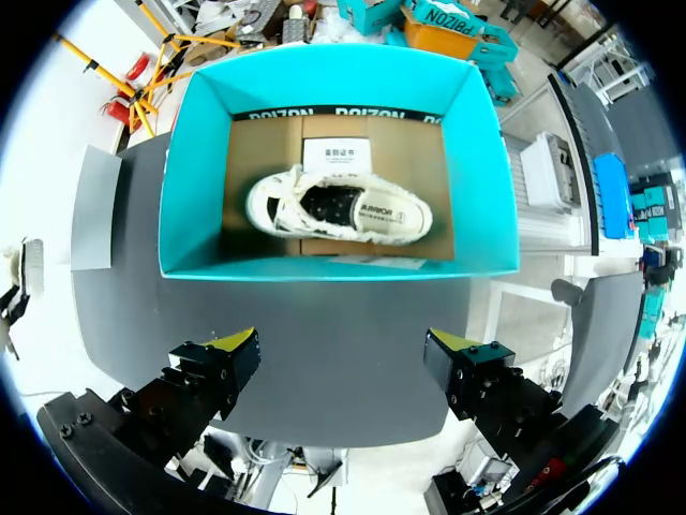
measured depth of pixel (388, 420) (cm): 35.7
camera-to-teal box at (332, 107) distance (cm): 31.9
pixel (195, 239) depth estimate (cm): 26.2
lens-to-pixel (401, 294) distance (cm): 35.2
